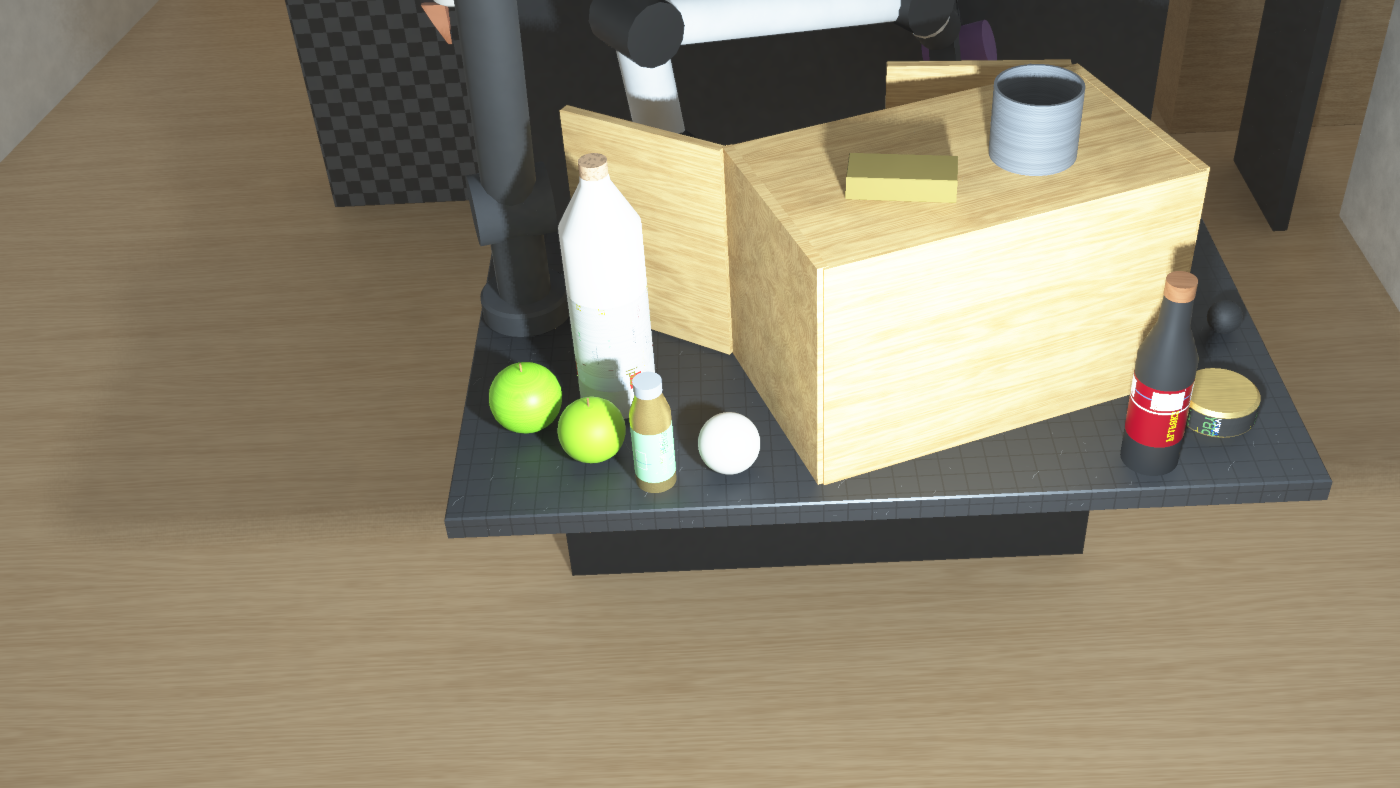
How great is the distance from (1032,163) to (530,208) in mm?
573

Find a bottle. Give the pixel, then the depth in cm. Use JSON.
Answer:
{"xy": [1162, 383], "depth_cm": 149.5}

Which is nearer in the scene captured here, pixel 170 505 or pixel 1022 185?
pixel 1022 185

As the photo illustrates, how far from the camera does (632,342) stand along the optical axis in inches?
64.16

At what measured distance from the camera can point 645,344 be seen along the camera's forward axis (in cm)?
164.9

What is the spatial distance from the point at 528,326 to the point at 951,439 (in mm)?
532

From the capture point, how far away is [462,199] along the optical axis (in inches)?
151.15

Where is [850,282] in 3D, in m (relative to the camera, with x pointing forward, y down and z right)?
(1.432, -0.107, 0.145)

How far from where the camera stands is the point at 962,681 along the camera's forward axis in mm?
2553

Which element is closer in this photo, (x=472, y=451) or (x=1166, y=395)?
(x=1166, y=395)

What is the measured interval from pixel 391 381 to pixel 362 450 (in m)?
0.228

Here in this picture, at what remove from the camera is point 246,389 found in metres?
3.284

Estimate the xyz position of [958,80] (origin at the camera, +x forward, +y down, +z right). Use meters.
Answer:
(1.724, -0.362, 0.299)

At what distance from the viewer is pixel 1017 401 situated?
1617 mm

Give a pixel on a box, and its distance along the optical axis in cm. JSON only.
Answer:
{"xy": [902, 177], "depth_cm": 148.3}

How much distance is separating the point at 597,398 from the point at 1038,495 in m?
0.480

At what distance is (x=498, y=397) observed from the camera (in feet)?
5.373

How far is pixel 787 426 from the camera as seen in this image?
5.376ft
